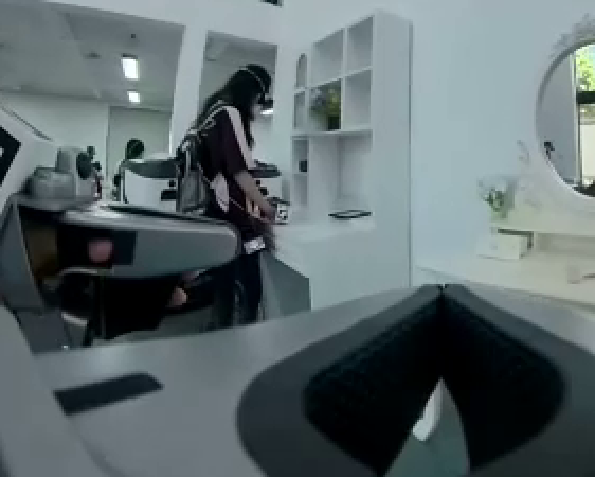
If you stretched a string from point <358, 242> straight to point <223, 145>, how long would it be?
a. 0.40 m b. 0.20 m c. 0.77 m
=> c.
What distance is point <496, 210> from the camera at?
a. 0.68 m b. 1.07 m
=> b.
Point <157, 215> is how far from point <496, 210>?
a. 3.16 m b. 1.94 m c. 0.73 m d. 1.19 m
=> d.
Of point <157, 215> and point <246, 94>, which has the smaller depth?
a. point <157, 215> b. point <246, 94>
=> a.
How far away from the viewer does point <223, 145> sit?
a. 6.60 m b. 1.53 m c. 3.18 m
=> b.
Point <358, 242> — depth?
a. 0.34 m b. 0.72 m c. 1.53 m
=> c.
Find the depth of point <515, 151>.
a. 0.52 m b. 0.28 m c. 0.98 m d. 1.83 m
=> c.
